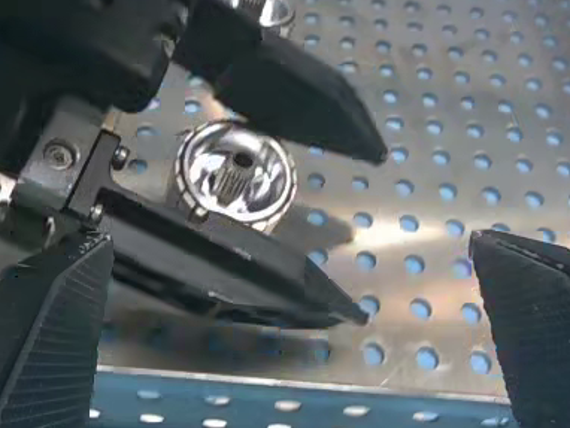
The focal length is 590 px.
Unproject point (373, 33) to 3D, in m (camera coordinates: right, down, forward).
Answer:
(0.039, -0.081, 0.264)

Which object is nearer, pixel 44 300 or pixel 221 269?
pixel 44 300

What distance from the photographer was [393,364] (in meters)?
0.170

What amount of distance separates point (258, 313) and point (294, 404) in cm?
3.3

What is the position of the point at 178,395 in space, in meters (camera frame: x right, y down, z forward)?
(-0.028, 0.048, 0.157)

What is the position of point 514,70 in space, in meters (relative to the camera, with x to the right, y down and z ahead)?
(0.100, -0.063, 0.267)

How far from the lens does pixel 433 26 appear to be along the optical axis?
27.4 cm

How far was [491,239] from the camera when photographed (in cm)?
10.5

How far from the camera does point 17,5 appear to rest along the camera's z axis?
0.109 meters

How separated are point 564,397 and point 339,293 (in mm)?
78

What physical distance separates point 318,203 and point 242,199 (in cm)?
4.0

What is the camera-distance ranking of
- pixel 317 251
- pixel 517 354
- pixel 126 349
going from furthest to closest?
pixel 317 251 → pixel 126 349 → pixel 517 354

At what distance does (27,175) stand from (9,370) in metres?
0.062

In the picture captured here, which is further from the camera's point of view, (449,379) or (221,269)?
(449,379)

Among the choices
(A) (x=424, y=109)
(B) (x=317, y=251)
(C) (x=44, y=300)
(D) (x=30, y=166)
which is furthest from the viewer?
(A) (x=424, y=109)

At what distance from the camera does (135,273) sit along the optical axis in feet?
0.439

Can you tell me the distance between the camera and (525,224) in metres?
0.223

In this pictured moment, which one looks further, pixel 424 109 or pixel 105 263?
pixel 424 109

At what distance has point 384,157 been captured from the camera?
18.8cm

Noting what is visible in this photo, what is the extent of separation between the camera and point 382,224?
8.27 inches

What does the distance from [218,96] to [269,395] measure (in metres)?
0.087

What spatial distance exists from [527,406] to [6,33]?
0.113 metres

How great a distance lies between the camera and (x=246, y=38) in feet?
0.514
